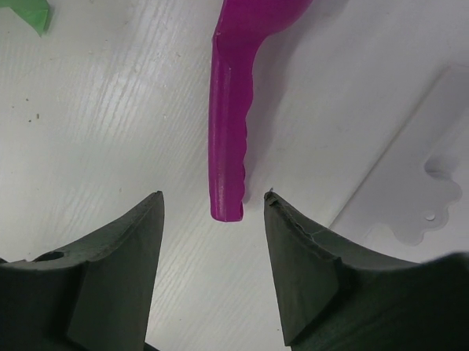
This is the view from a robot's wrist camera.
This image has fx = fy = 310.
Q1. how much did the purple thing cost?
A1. can't tell from a photo

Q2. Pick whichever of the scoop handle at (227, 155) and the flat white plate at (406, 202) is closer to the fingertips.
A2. scoop handle

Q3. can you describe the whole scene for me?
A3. it's a close view of a pale, slightly marked surface with a purple object that has a long wavy-edged handle, running out of the top of the frame. two black gripper fingers reach in from the bottom, one on each side. there's also a flat whitish piece with a cutout on the right and a small green thing in the top left corner.

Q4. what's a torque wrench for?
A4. it's for tightening a bolt or nut to a specific torque.

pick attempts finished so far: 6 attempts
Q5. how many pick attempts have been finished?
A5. 6 attempts have been finished so far.

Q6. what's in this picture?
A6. a purple handle-like object lies on a pale surface between two black gripper fingers, with a flat whitish piece off to the right and a bit of something green in the top left corner.

